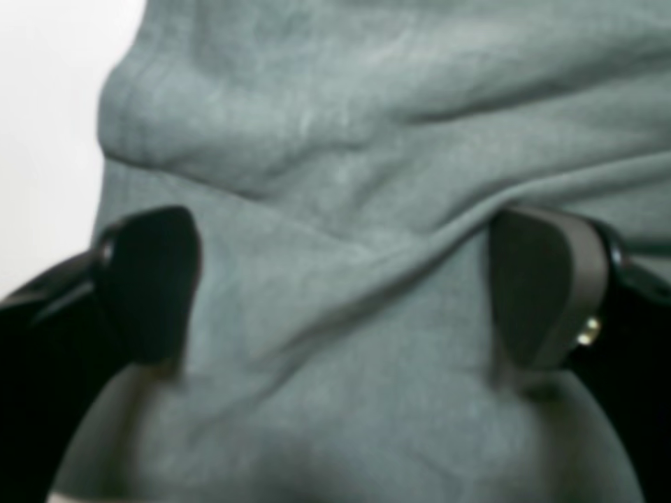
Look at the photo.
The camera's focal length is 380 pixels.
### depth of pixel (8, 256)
13.1 cm

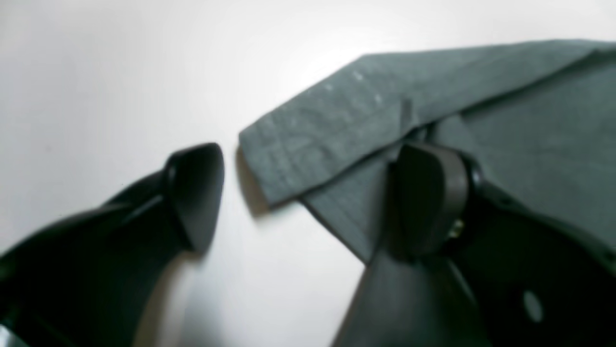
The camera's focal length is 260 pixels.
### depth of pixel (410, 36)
13.2 cm

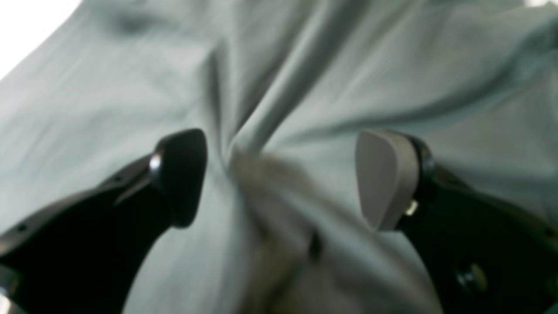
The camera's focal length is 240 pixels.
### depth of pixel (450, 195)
6.4 cm

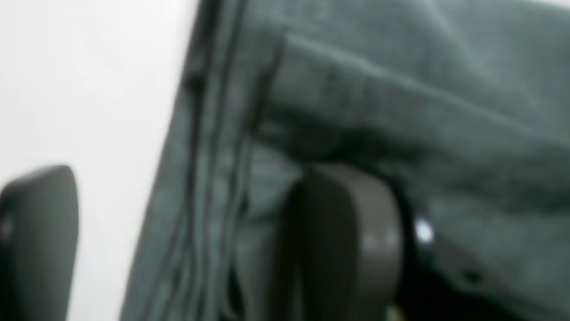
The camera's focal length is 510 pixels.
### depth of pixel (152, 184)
10.6 cm

